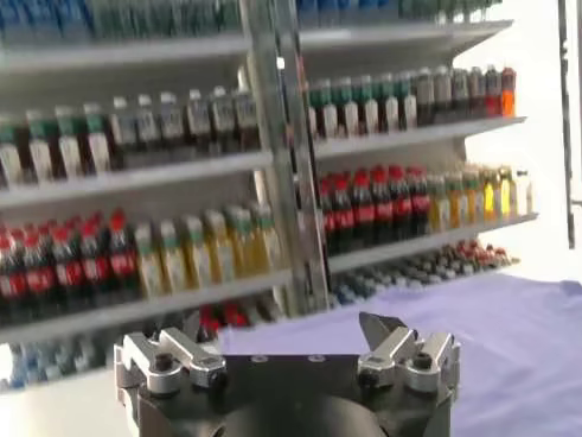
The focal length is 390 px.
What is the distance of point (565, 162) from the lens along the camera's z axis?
141.8 centimetres

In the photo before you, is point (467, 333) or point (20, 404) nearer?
point (20, 404)

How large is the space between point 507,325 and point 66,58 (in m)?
0.815

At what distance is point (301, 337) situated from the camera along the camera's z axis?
1.519 feet

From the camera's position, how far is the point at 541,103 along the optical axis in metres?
1.675

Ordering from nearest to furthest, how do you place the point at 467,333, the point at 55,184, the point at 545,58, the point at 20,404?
the point at 20,404 → the point at 467,333 → the point at 55,184 → the point at 545,58

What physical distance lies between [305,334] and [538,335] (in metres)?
0.249

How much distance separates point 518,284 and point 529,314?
76 mm

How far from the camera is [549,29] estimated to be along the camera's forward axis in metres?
1.636

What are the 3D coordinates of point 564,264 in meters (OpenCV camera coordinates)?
(0.406, 0.068, 0.616)

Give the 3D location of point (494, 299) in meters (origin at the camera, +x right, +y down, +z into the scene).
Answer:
(0.255, 0.102, 0.513)

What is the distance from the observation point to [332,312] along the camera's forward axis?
0.514 meters

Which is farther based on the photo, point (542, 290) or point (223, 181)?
point (223, 181)

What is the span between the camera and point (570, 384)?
14.23 inches

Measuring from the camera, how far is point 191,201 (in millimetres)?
943

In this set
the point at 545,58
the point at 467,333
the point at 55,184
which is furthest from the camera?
the point at 545,58

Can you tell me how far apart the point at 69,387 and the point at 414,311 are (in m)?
0.405

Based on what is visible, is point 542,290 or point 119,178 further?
point 119,178

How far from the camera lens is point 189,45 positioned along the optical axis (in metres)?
0.750

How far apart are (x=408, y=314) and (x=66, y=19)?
0.783m

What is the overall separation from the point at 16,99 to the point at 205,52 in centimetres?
44.8

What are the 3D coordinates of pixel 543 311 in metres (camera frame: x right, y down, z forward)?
(0.296, 0.110, 0.484)

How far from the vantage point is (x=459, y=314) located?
19.16 inches
